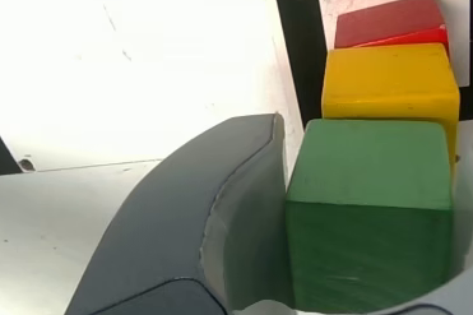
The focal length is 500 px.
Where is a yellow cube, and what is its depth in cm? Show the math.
Position in the image: (383, 82)
Edge pixels: (323, 95), (458, 106)
Size in pixels = sqrt((458 - 323)^2 + (106 - 95)^2) = 135 px
True size ≈ 3.9 cm
Depth = focal length * true size / size in pixels = 500 * 3.9 / 135 = 14.4 cm
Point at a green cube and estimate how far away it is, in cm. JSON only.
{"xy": [369, 199], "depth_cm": 11.5}
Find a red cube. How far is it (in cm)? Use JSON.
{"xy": [408, 21], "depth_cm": 18.5}
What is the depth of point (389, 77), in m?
0.16
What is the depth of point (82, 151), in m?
0.28
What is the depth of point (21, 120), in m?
0.27
